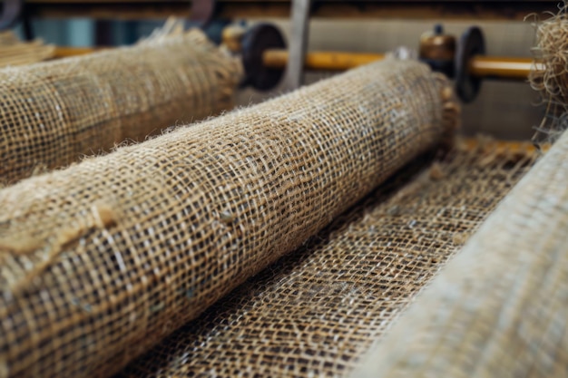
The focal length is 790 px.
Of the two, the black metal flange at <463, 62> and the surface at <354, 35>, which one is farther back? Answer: The surface at <354, 35>.
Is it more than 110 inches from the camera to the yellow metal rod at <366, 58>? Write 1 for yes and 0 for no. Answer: 0
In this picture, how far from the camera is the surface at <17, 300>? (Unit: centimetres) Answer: 70.8 centimetres.
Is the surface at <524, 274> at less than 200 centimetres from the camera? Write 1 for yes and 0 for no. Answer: 1
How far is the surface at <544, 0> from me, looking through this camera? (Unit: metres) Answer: 1.245 metres.
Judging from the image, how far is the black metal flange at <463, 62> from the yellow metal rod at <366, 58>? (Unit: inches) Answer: 7.2 inches.
